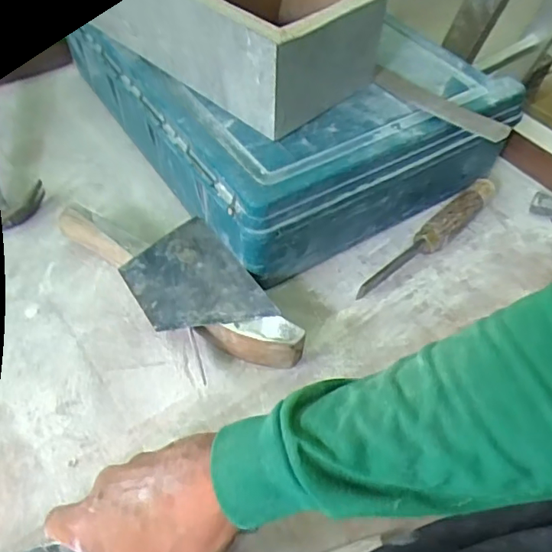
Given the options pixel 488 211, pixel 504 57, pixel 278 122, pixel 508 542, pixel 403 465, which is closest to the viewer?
pixel 403 465

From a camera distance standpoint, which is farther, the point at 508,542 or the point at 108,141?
the point at 108,141

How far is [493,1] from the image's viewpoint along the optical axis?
35.54 inches

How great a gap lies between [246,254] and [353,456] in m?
0.242

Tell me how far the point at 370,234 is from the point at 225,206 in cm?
17.4

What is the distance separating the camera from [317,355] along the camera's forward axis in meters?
0.493

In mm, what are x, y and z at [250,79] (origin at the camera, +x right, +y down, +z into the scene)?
(-22, -165, 471)

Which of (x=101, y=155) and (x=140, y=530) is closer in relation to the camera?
(x=140, y=530)

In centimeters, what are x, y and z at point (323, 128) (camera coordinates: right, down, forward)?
(4.4, -13.6, 51.7)

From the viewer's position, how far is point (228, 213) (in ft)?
1.554

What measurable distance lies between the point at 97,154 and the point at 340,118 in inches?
12.06

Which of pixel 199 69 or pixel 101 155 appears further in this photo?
pixel 101 155

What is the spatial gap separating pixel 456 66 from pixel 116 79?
357 mm

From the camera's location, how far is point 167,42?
0.524 m

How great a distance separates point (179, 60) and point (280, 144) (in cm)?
12.9

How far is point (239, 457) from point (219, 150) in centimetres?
27.9

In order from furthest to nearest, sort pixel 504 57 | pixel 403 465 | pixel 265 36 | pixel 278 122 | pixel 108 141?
pixel 504 57, pixel 108 141, pixel 278 122, pixel 265 36, pixel 403 465

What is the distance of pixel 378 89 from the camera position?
0.549 meters

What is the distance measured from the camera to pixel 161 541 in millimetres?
312

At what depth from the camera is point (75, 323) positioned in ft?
1.683

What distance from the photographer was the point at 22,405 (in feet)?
1.513

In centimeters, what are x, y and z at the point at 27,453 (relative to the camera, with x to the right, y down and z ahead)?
(-19.3, 13.8, 43.5)

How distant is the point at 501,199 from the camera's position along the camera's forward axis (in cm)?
63.0
